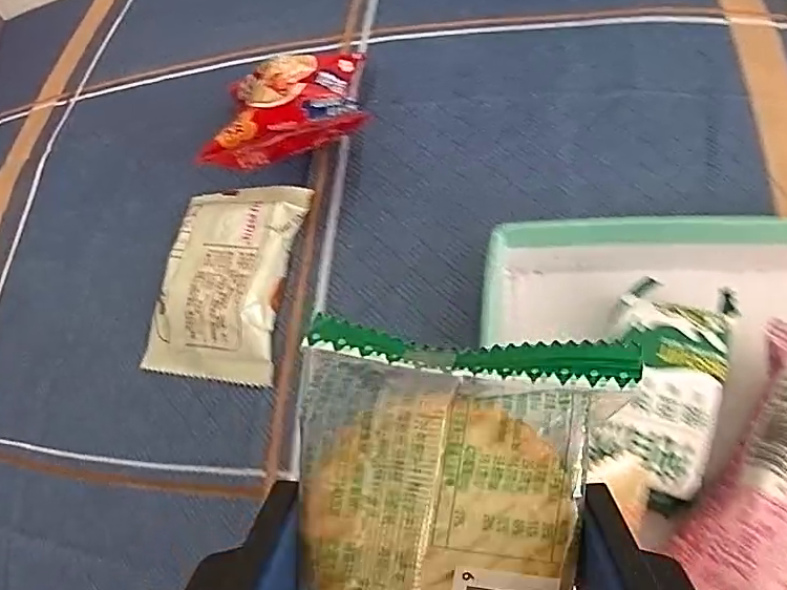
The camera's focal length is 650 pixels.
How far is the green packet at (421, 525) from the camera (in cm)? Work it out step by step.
True size ≈ 5.0 cm
Opposite edges: (300, 514), (576, 539)
Size in pixels = √((576 - 300)² + (539 - 514)²) = 277 px
Depth = focal length · true size / size in pixels = 650 · 5.0 / 277 = 11.7 cm
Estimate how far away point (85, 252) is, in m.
0.297
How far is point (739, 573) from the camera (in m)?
0.157
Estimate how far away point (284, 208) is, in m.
0.261
